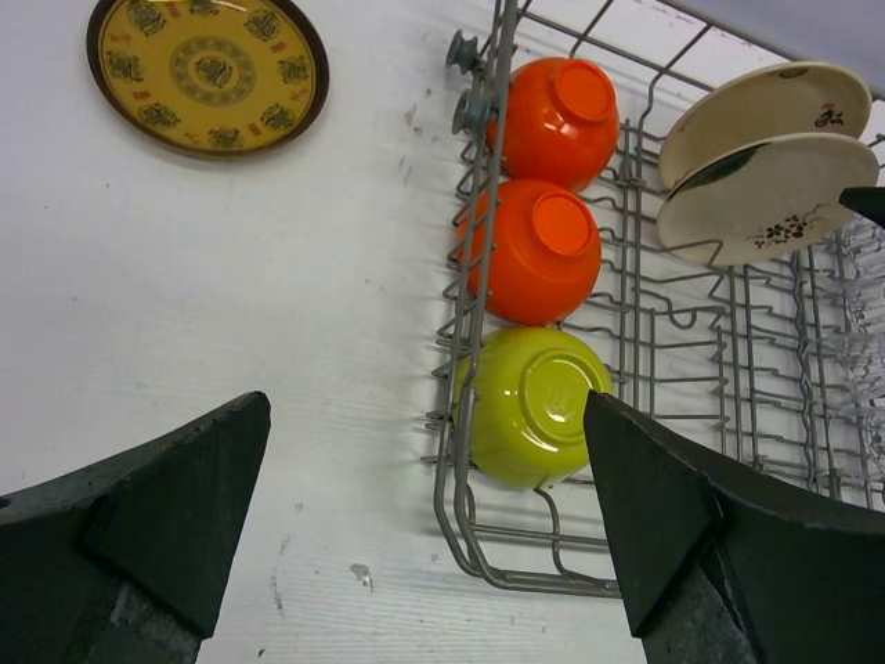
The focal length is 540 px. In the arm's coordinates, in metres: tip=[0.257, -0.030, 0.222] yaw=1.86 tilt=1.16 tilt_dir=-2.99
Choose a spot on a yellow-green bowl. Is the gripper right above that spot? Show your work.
Yellow-green bowl: pixel (535, 379)
Spot straight below the gripper: (329, 468)
Error right in the picture ≈ 0.114 m
Error up in the picture ≈ 0.052 m
Picture right, in the arm's axes = (cos(yaw), sin(yaw)) = (cos(1.86), sin(1.86)) = (-0.285, 0.958)
Picture up, in the arm's axes = (-sin(yaw), cos(yaw)) = (-0.958, -0.285)
Move = error right × picture right + error up × picture up = 0.114 × (-0.285, 0.958) + 0.052 × (-0.958, -0.285) = (-0.082, 0.094) m
Goal = tip + move = (0.257, -0.030) + (-0.082, 0.094) = (0.175, 0.064) m
Distance to move = √((-0.082)² + 0.094²) = 0.125 m
Lined up (within 0.02 m)? 0.125 ≥ 0.02, so no
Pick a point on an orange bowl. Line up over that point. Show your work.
Orange bowl: pixel (548, 245)
Spot straight below the gripper: (329, 468)
Error right in the picture ≈ 0.123 m
Error up in the picture ≈ 0.140 m
Picture right, in the arm's axes = (cos(yaw), sin(yaw)) = (cos(1.86), sin(1.86)) = (-0.285, 0.958)
Picture up, in the arm's axes = (-sin(yaw), cos(yaw)) = (-0.958, -0.285)
Move = error right × picture right + error up × picture up = 0.123 × (-0.285, 0.958) + 0.140 × (-0.958, -0.285) = (-0.169, 0.078) m
Goal = tip + move = (0.257, -0.030) + (-0.169, 0.078) = (0.088, 0.048) m
Distance to move = √((-0.169)² + 0.078²) = 0.186 m
Already lined up (within 0.02 m)? 0.186 ≥ 0.02, so no
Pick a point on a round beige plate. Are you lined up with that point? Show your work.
Round beige plate: pixel (797, 97)
Spot straight below the gripper: (329, 468)
Error right in the picture ≈ 0.316 m
Error up in the picture ≈ 0.272 m
Picture right, in the arm's axes = (cos(yaw), sin(yaw)) = (cos(1.86), sin(1.86)) = (-0.285, 0.958)
Picture up, in the arm's axes = (-sin(yaw), cos(yaw)) = (-0.958, -0.285)
Move = error right × picture right + error up × picture up = 0.316 × (-0.285, 0.958) + 0.272 × (-0.958, -0.285) = (-0.351, 0.225) m
Goal = tip + move = (0.257, -0.030) + (-0.351, 0.225) = (-0.094, 0.195) m
Distance to move = √((-0.351)² + 0.225²) = 0.417 m
Lined up (within 0.02 m)? 0.417 ≥ 0.02, so no
